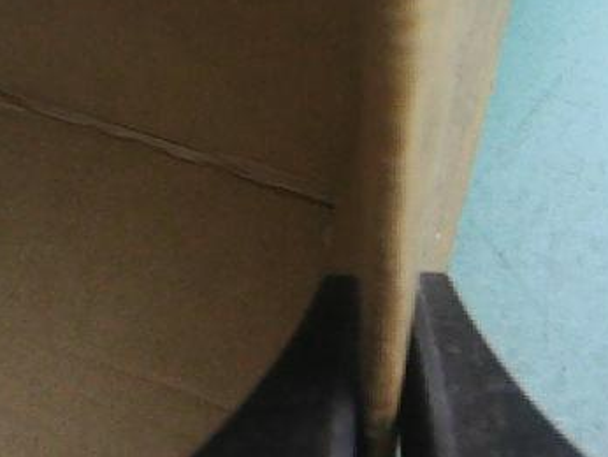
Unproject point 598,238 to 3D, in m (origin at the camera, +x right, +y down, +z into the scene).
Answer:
(0.083, 0.003, 0.241)

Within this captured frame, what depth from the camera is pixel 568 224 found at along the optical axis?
0.24m

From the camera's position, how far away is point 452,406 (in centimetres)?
8.7

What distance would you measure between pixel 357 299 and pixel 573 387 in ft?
0.43

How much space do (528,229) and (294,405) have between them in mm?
168

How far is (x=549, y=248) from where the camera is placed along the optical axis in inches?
9.44

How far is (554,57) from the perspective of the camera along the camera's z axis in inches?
10.57

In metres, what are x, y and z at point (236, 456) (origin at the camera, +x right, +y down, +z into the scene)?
(-0.006, 0.019, 0.080)

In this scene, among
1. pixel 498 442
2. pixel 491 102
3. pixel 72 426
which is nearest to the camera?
pixel 498 442

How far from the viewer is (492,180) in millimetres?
249

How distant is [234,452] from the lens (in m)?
0.08

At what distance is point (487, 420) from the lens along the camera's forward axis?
85 millimetres

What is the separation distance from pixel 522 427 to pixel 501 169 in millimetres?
175

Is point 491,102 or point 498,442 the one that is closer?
point 498,442

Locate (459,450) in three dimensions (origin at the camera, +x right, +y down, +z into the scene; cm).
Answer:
(1.4, 1.9, 7.9)

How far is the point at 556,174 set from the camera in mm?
250

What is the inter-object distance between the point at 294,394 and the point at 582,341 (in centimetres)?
15.7

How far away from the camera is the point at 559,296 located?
23.4 cm

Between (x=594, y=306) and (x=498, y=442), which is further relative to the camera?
(x=594, y=306)

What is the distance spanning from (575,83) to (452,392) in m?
0.20

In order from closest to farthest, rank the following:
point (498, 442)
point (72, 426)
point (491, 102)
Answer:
1. point (498, 442)
2. point (72, 426)
3. point (491, 102)

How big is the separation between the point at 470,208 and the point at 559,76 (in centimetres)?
5.8
